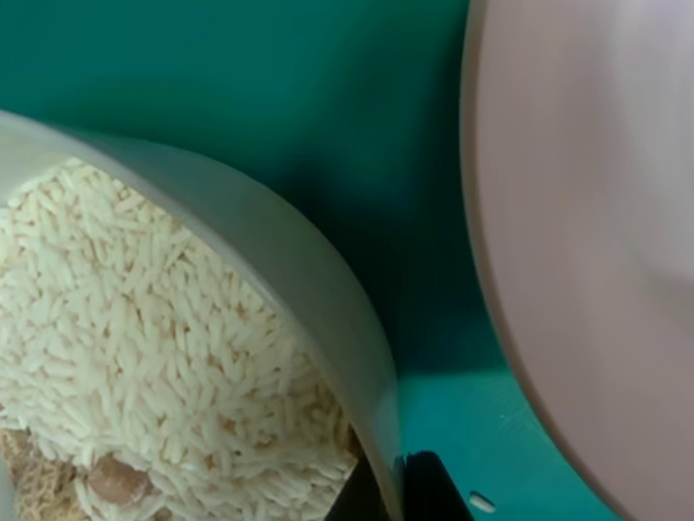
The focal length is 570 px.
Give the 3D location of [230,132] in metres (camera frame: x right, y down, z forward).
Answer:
(-0.021, -0.024, 0.109)

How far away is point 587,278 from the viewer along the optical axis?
8.6 cm

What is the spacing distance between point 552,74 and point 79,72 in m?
0.087

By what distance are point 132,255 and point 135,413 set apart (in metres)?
0.031

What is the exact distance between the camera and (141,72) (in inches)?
4.33

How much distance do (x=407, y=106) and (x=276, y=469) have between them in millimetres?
72

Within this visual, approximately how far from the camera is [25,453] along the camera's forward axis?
0.410 feet

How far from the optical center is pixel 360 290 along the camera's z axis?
107mm

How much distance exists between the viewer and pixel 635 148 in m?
0.085

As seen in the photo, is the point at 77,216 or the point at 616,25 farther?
the point at 77,216

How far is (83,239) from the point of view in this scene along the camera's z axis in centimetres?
11.4

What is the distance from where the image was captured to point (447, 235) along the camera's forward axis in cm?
10.3

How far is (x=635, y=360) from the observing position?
0.276 ft

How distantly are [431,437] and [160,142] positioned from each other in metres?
0.080

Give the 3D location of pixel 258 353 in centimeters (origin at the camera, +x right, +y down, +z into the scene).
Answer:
(-1.6, 1.7, 10.7)

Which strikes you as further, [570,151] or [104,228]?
[104,228]

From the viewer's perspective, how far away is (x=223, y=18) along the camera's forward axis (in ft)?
0.337

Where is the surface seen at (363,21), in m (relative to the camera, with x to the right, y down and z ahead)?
(0.003, -0.040, 0.096)

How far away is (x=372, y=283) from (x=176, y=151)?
0.043 meters

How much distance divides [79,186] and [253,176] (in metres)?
0.033

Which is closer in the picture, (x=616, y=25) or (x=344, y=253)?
(x=616, y=25)
